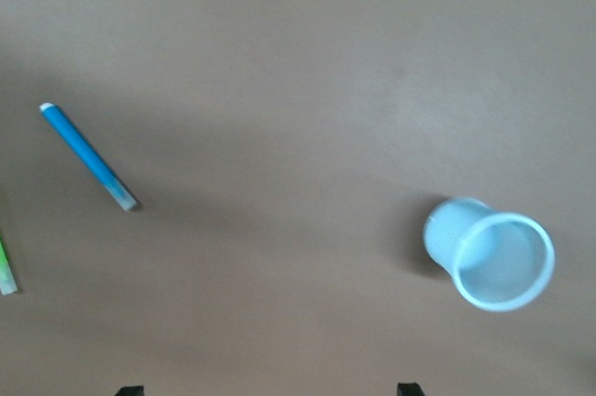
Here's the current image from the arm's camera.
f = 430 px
Q: Does the blue cup located at (491, 257) lie within pixel columns width / 2 to width?
Options: yes | no
A: yes
Q: If the photo were rotated 90 degrees clockwise, which would be further left: the blue marker located at (89, 156) or the blue cup located at (491, 257)?
Options: the blue cup | the blue marker
A: the blue cup
Q: If the blue marker located at (89, 156) had to be moved to sit on the centre marker, should it go left or right?
Options: left | right
A: right
Q: Approaching the blue marker located at (89, 156) to sweep it over to the blue cup located at (491, 257): come at it from the left or right, in camera terms?
Options: left | right
A: left
